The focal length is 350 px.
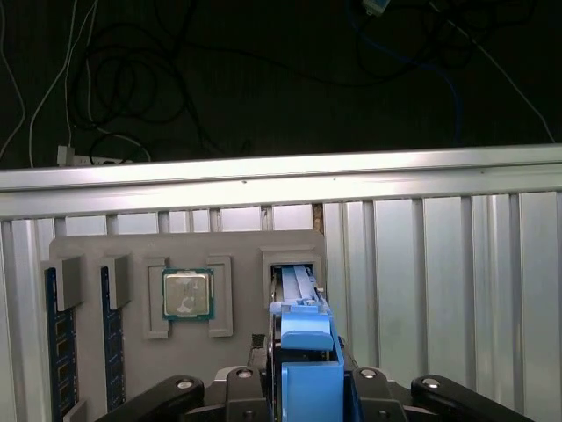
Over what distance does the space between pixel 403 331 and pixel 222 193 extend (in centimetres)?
18.3

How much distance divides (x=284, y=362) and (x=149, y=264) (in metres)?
0.17

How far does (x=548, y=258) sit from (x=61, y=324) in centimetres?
37.9

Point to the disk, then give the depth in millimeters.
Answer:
[304, 331], 124 millimeters

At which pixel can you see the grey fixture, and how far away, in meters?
(237,251), 0.263 meters

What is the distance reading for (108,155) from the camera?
109.1cm

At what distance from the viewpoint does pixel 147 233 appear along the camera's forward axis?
0.27 m

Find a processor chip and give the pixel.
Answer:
[185,294]

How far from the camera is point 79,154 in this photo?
1.09 meters

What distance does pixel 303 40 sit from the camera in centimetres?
109.5

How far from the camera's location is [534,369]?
0.935 feet

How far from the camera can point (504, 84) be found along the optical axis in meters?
1.13

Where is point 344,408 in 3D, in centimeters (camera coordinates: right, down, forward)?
(2.1, 6.3, 11.3)

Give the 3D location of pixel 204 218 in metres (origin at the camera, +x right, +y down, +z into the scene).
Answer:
(-0.060, 0.002, 0.271)

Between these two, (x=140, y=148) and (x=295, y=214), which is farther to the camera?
(x=140, y=148)

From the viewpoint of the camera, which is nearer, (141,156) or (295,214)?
(295,214)

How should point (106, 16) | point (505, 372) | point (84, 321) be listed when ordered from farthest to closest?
point (106, 16) → point (505, 372) → point (84, 321)

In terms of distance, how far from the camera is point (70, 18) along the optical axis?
3.548ft

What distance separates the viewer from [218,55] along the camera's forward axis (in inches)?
42.82

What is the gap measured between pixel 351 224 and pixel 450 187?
85 millimetres
